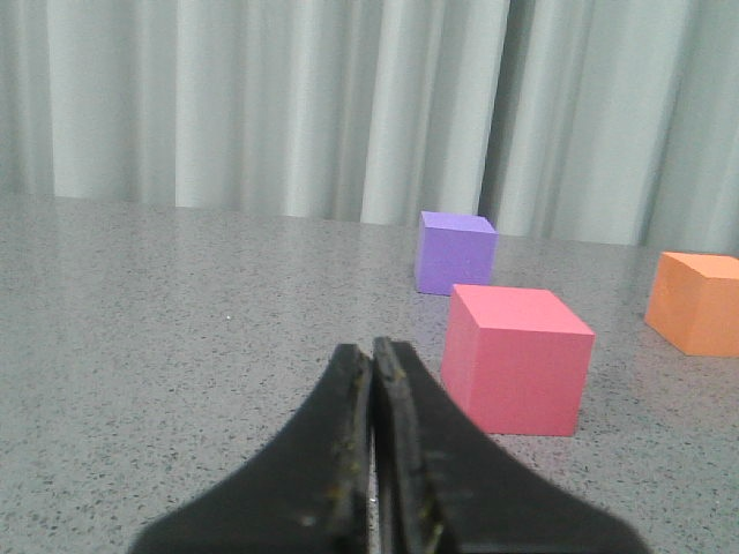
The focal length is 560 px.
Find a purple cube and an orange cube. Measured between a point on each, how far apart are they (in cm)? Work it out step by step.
Purple cube: at (457, 242), depth ≈ 47.6 cm
Orange cube: at (694, 302), depth ≈ 41.3 cm
Gap across the image ≈ 16.7 cm
Depth gap = 47.6 − 41.3 = 6.3 cm
Distance = √(gap across the image² + depth gap²) = √(16.7² + 6.3²) = 17.8 cm
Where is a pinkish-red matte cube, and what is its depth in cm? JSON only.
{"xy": [516, 351], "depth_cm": 28.6}
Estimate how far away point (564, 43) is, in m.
0.678
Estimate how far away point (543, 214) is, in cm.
75.0
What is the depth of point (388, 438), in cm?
9.7
